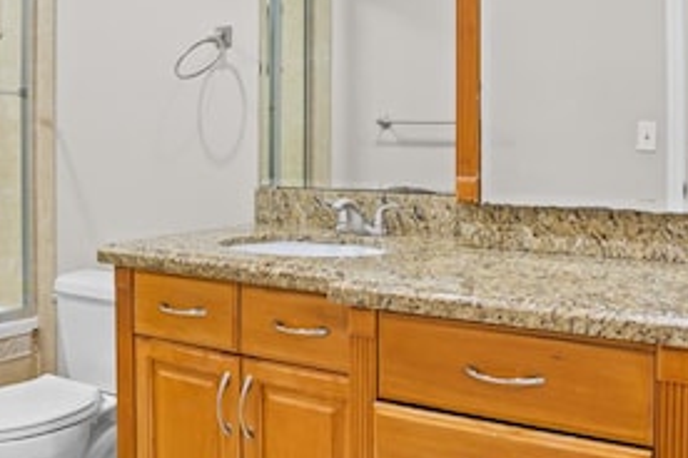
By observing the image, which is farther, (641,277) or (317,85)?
(317,85)

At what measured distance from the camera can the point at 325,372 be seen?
1.63 m

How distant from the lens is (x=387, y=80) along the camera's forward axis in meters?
2.15

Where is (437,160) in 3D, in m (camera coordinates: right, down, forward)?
(0.25, -0.19, 2.09)

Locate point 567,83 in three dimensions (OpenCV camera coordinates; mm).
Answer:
(527, -347, 1825)

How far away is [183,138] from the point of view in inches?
103

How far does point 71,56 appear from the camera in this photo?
9.45ft

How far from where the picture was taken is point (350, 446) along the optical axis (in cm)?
158

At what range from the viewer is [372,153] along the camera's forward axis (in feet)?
7.26

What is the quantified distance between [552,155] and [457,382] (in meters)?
0.67

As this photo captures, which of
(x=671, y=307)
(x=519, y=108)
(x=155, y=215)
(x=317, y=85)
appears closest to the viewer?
(x=671, y=307)

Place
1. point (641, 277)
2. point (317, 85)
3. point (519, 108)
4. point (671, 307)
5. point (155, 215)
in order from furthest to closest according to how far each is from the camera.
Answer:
1. point (155, 215)
2. point (317, 85)
3. point (519, 108)
4. point (641, 277)
5. point (671, 307)

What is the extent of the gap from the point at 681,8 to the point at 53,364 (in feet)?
8.32

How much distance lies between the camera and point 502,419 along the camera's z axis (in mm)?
1401

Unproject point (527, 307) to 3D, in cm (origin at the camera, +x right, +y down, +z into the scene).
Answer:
(30, 12, 133)

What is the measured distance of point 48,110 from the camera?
9.73ft

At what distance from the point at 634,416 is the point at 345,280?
21.9 inches

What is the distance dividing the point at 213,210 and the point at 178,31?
607 millimetres

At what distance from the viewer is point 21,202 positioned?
3034 millimetres

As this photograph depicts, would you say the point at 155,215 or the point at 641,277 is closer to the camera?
the point at 641,277

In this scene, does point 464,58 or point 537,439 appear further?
point 464,58

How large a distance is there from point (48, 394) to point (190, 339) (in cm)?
81

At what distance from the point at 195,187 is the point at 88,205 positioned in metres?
0.53
